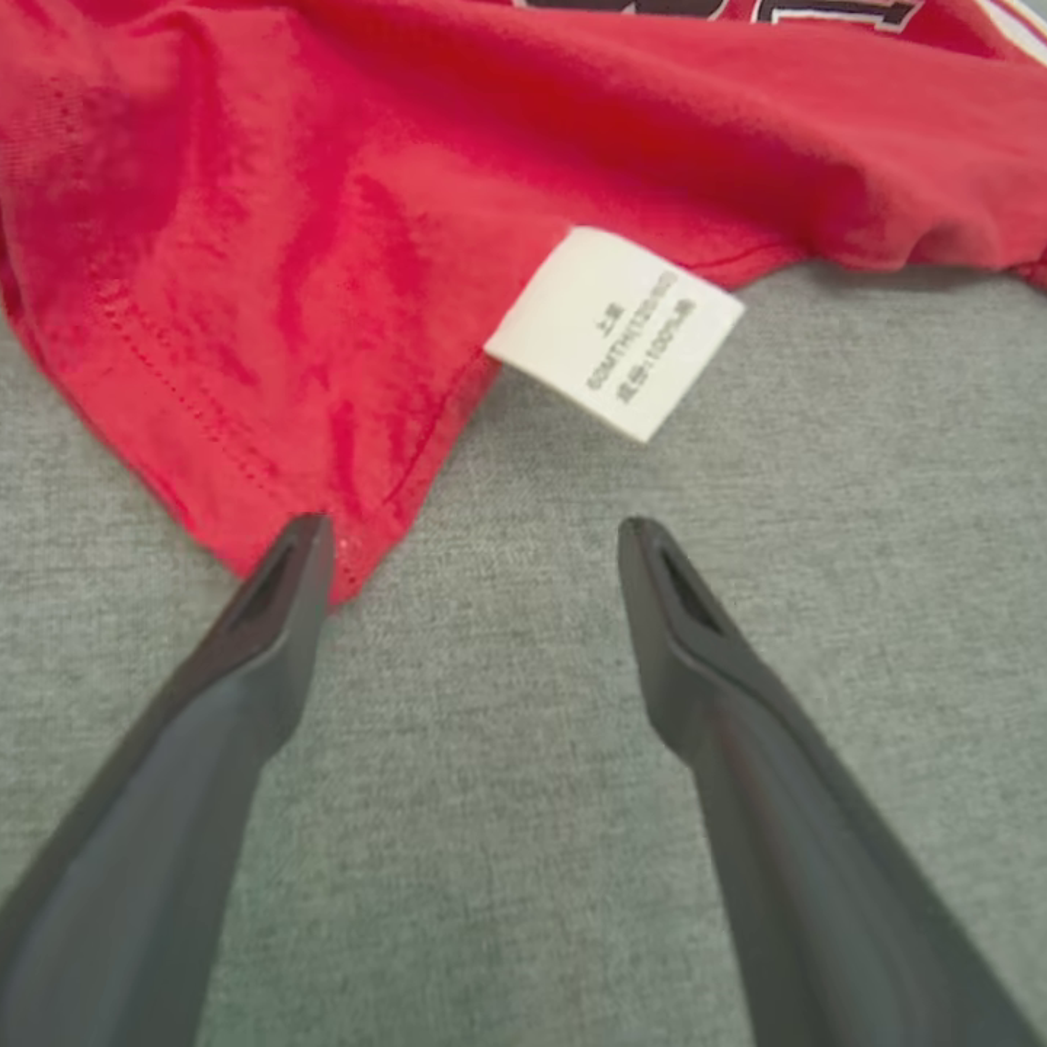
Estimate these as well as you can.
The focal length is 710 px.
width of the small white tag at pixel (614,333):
3.0 cm.
